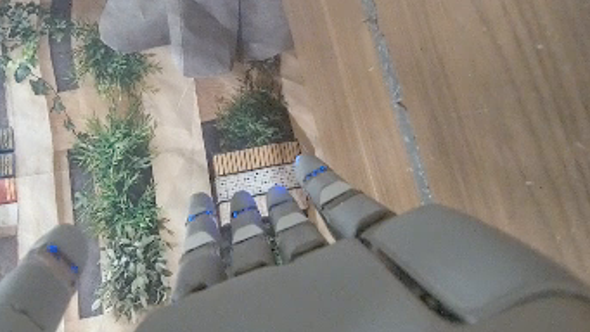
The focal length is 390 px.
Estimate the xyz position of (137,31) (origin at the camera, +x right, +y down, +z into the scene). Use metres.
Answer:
(-0.222, -0.172, 0.517)

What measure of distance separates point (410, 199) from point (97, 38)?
45.0 cm

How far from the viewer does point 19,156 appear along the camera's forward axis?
47.5cm

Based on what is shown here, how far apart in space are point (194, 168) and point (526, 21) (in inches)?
16.41

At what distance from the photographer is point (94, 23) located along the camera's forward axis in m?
0.512

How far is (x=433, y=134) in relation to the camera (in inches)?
9.50

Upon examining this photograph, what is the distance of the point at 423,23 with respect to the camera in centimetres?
22.4

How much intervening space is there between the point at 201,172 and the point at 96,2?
28.0cm

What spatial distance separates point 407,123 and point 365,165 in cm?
10.5

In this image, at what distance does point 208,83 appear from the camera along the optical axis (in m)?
0.518

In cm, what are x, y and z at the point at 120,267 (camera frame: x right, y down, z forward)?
(-22.8, 12.1, 47.4)

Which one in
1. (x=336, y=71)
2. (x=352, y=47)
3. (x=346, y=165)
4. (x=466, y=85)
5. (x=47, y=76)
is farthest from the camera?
(x=47, y=76)

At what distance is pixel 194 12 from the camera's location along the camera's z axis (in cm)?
55.5

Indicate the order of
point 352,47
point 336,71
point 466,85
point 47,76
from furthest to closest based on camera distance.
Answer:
point 47,76 > point 336,71 > point 352,47 > point 466,85

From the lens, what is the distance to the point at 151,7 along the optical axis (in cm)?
54.1

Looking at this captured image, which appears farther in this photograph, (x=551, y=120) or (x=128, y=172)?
(x=128, y=172)

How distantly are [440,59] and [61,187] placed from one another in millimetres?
475

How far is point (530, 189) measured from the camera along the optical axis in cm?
17.8

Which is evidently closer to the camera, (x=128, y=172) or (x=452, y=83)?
(x=452, y=83)

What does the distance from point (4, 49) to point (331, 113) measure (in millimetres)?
451

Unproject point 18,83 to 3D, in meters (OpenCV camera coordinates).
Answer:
(-0.381, -0.104, 0.483)

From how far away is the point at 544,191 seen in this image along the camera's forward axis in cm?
17.0

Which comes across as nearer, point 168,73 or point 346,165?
point 346,165
